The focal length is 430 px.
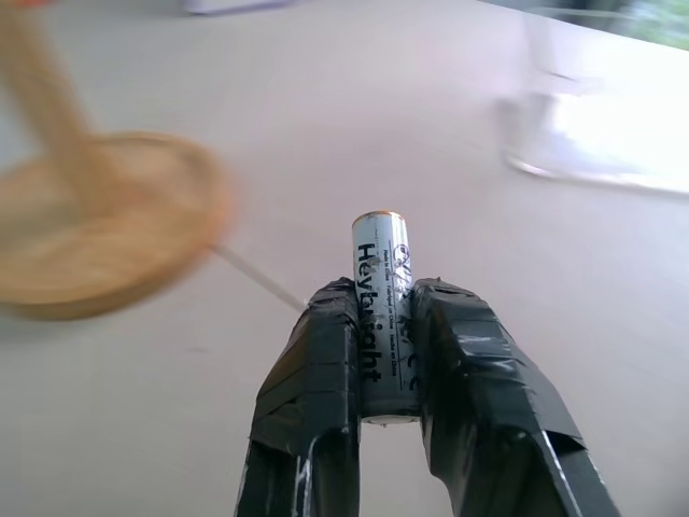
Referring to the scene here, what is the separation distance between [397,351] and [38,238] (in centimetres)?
20.0

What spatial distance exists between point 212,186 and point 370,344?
0.599 feet

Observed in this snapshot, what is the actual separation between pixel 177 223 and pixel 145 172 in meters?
0.049

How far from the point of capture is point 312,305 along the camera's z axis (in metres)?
0.083

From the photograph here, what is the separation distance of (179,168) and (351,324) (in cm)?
20.1

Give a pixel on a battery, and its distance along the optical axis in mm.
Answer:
(384, 312), 87 mm

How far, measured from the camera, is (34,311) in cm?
18.3

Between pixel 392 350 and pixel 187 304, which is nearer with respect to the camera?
pixel 392 350

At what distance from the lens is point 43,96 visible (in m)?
0.165

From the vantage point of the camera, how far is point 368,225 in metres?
0.100

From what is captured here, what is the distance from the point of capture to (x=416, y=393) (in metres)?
0.078

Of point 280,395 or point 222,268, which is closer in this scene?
point 280,395

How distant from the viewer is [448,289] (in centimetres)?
8.6

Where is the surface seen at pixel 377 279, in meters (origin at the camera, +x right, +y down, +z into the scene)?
(0.008, 0.005, 0.091)

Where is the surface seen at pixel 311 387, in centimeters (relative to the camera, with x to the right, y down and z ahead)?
(-0.4, 1.8, 6.0)

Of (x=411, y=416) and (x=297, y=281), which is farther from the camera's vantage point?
(x=297, y=281)

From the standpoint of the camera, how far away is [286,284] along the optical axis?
199mm

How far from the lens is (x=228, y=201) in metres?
0.241
